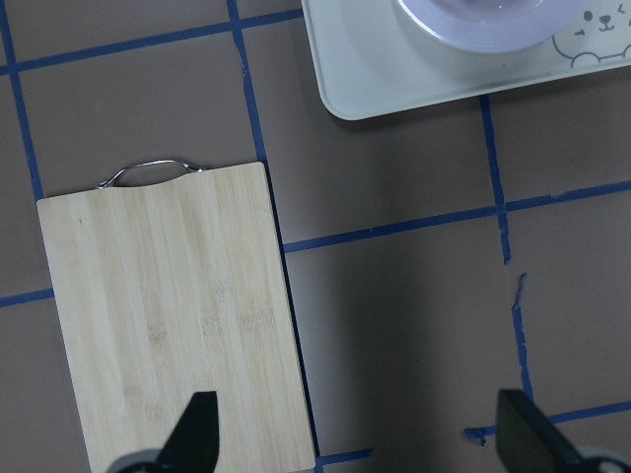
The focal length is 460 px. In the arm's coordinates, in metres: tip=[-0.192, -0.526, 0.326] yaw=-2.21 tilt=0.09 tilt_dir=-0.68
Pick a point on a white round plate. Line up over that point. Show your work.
White round plate: at (469, 25)
Where the gripper would land: (331, 286)
Gap right in the picture ≈ 0.148 m
Gap up in the picture ≈ 0.269 m
Picture right, in the arm's axes = (cos(yaw), sin(yaw)) = (cos(-2.21), sin(-2.21)) = (-0.597, -0.803)
Picture up, in the arm's axes = (-sin(yaw), cos(yaw)) = (0.803, -0.597)
Move = gap right × picture right + gap up × picture up = 0.148 × (-0.597, -0.803) + 0.269 × (0.803, -0.597) = (0.128, -0.279) m
Goal = tip + move = (-0.192, -0.526) + (0.128, -0.279) = (-0.064, -0.805) m
Length of the move = √(0.128² + (-0.279)²) = 0.307 m
Lined up before the move (within 0.02 m)? 0.307 ≥ 0.02, so no
